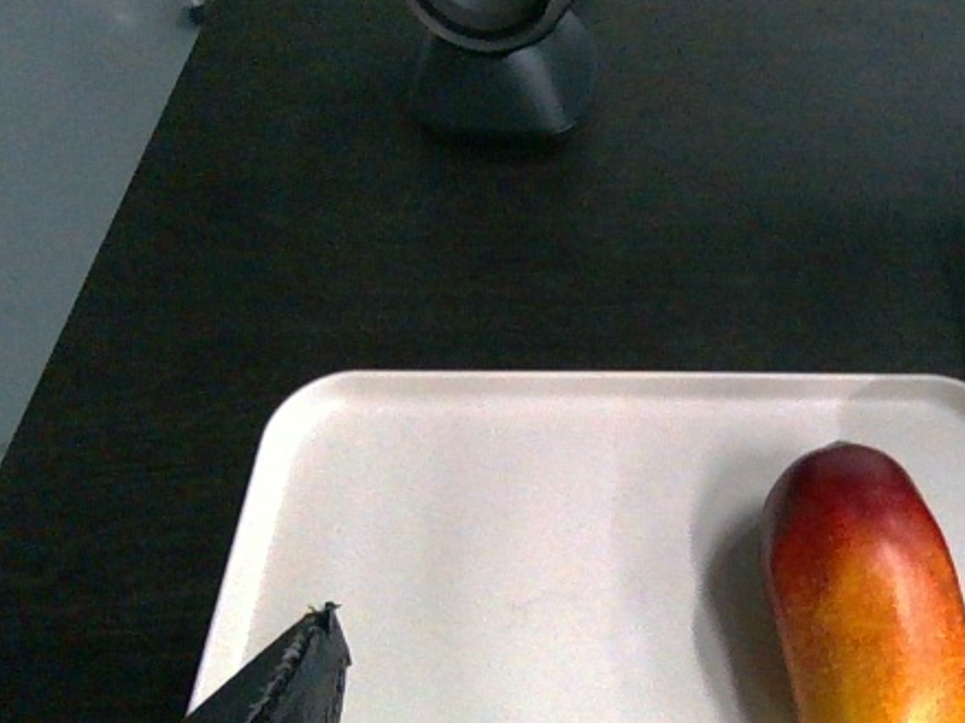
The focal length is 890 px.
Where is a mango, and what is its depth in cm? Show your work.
Location: (869, 625)
Edges: (780, 648), (964, 604)
Apparent size = sqrt((964 - 780)^2 + (648 - 604)^2) = 189 px
Physical size ≈ 5.7 cm
Depth = focal length * physical size / apparent size = 890 * 5.7 / 189 = 26.8 cm
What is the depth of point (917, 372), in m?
0.376
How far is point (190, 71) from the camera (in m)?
0.498
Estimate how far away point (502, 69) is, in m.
0.431
